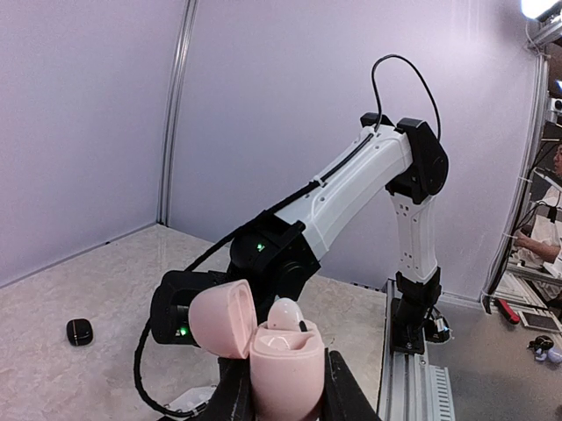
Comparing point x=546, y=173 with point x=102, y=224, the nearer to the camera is point x=546, y=173.
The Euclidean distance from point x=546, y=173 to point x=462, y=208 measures 25 cm.
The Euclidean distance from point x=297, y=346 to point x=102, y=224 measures 83 cm.
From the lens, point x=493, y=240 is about 69 cm away.
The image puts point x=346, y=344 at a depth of 53 cm.
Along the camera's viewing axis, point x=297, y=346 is 8 cm out.
